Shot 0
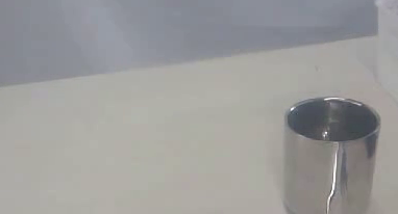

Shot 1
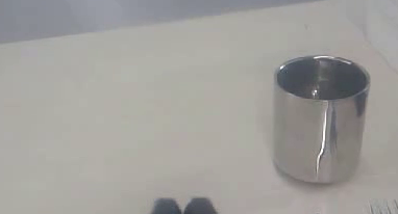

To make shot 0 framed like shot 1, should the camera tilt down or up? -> down
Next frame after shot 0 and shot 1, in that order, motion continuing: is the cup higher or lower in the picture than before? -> higher
